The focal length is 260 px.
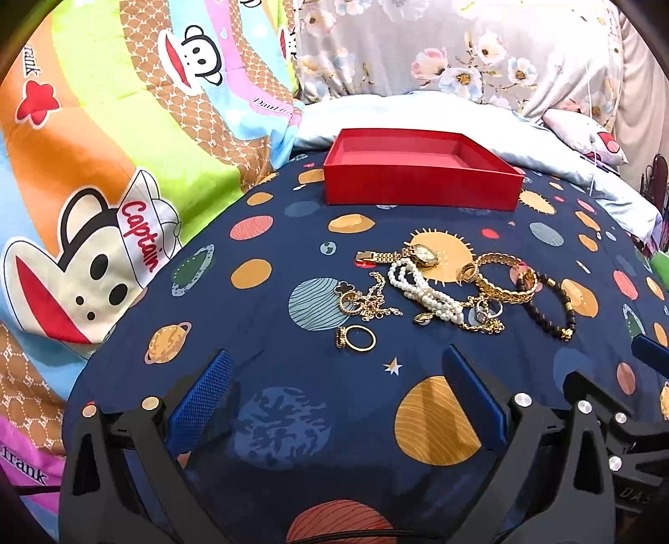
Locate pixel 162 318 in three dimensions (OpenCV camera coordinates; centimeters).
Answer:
(-14.1, 3.8, 17.5)

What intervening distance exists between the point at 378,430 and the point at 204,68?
25.29 inches

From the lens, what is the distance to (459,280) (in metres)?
0.187

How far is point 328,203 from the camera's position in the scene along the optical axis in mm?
289

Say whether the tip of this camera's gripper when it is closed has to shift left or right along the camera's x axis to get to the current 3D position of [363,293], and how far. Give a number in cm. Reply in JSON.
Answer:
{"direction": "right", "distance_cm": 2.0}

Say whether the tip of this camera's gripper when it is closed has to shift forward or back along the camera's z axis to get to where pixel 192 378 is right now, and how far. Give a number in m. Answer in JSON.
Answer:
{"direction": "back", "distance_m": 0.047}

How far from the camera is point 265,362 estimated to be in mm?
145

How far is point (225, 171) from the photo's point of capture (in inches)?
12.62

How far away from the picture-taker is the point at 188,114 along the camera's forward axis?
31.4cm

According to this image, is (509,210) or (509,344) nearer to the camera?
(509,344)

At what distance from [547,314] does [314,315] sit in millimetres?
180

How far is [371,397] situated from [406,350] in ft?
0.120

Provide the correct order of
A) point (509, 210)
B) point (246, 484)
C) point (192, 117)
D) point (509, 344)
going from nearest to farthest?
point (246, 484) → point (509, 344) → point (509, 210) → point (192, 117)

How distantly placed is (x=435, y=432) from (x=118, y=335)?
0.247 m

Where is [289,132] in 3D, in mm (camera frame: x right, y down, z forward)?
(-96, -295, 479)

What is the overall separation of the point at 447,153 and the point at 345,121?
0.263 m

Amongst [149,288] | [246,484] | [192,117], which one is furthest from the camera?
[192,117]

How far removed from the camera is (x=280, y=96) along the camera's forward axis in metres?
0.593

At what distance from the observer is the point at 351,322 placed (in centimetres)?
16.5

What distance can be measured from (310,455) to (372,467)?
0.098ft

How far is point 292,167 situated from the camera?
1.379 ft

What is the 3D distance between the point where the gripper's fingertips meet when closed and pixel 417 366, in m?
0.051

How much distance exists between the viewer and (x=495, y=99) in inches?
33.96

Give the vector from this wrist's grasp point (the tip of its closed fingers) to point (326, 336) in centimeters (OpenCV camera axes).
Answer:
(-0.5, 0.5, 2.7)

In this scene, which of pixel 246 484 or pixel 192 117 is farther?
pixel 192 117

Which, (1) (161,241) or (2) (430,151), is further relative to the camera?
(2) (430,151)

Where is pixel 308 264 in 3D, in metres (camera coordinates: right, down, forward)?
(-0.022, -0.007, 0.212)
